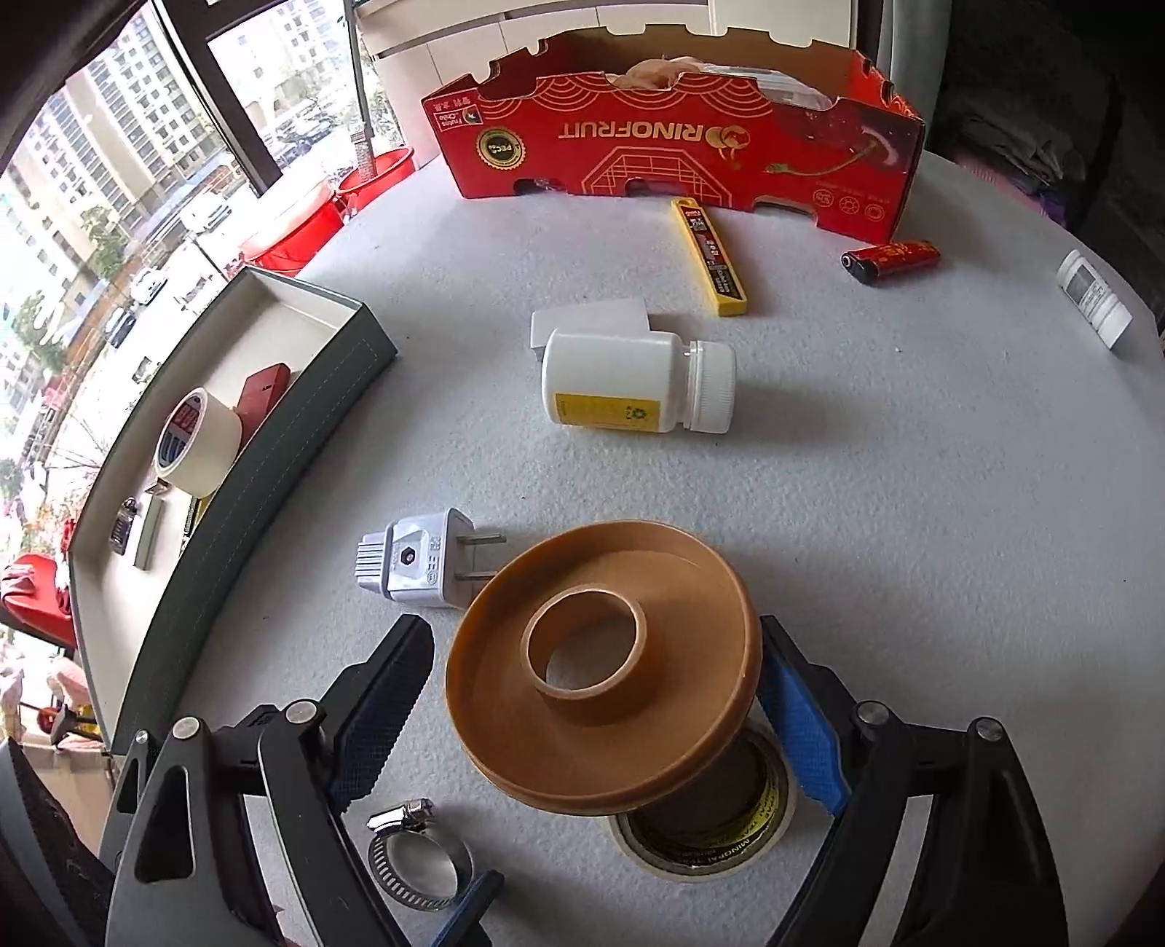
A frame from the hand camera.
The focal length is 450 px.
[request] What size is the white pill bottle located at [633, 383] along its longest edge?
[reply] 6.1 centimeters.
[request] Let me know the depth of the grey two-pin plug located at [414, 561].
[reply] 14.0 centimeters.
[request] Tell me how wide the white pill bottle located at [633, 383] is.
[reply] 3.2 centimeters.
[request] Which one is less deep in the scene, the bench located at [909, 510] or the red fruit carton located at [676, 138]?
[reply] The bench.
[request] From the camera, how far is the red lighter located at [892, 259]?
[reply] 17.2 centimeters.
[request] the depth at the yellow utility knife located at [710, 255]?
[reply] 18.7 centimeters.
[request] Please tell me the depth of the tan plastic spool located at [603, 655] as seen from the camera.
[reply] 12.3 centimeters.
